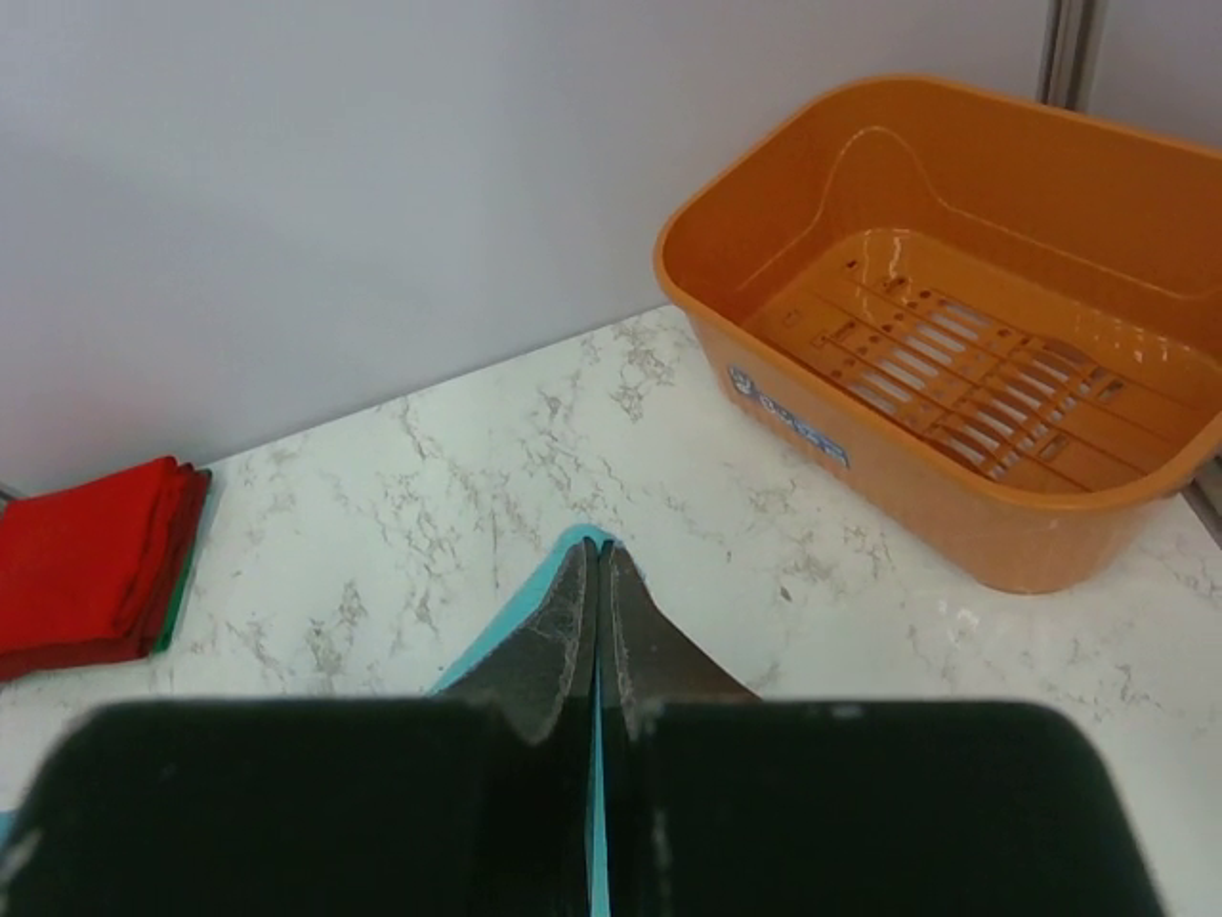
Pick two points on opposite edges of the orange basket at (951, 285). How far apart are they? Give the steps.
Physical size ≈ 28.7 cm
Edge pixels: (840, 476), (1099, 121)
Size in the image = sqrt((1099 - 840)^2 + (476 - 121)^2) = 439 px
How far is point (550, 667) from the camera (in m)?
0.087
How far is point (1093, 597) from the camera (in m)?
0.489
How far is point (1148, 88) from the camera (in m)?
0.525
